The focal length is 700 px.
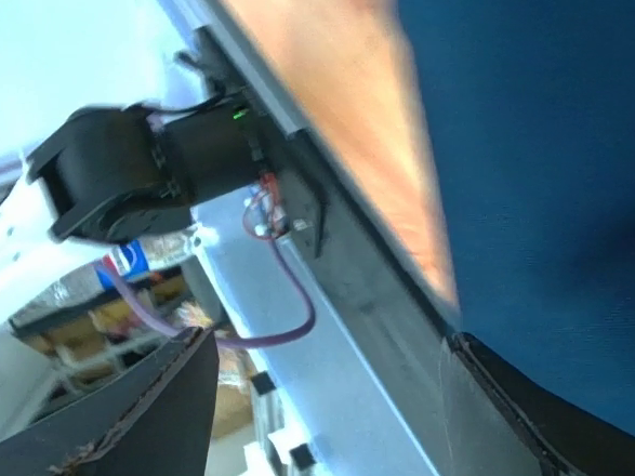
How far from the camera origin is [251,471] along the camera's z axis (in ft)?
3.600

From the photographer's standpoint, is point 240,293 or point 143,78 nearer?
point 143,78

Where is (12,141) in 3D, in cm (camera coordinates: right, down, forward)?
(-34.0, -10.8, 78.4)

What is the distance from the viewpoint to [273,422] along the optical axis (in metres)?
0.995

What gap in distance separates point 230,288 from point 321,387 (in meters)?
0.322

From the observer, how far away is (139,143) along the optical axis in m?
0.467

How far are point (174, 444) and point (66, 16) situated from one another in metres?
0.683

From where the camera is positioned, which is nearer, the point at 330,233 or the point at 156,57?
the point at 330,233

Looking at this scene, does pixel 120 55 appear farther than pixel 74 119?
Yes

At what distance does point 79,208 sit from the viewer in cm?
45.0

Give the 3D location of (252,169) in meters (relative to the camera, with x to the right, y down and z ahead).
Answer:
(-0.046, -0.049, 0.503)

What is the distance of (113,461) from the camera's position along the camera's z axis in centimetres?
8.1

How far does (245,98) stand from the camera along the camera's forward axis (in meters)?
0.504

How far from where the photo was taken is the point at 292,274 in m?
0.589

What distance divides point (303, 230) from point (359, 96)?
0.164 m

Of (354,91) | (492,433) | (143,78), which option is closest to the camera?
(492,433)

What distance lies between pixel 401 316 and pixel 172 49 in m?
0.403

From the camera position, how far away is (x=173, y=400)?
109 millimetres

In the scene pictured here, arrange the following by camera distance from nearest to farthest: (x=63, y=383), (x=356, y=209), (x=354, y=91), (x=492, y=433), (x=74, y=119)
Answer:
(x=492, y=433) < (x=354, y=91) < (x=356, y=209) < (x=74, y=119) < (x=63, y=383)

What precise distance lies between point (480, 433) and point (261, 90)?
0.414 m

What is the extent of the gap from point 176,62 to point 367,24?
12.12 inches

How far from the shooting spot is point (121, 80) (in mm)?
788

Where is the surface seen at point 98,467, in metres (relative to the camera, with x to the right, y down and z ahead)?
(-0.024, 0.026, 0.077)
